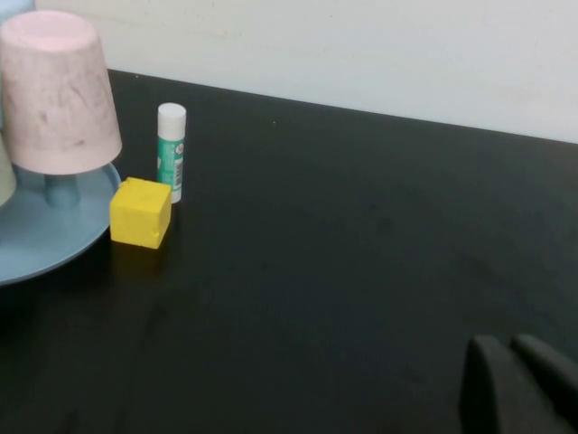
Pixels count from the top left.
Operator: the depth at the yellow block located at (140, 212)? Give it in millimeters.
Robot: 357 millimeters.
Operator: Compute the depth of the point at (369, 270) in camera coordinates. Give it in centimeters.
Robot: 39.9 centimeters.
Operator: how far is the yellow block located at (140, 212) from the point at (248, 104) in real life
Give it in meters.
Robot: 0.227 meters.
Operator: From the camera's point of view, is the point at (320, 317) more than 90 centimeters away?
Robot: No.
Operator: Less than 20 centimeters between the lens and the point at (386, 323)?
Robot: No.
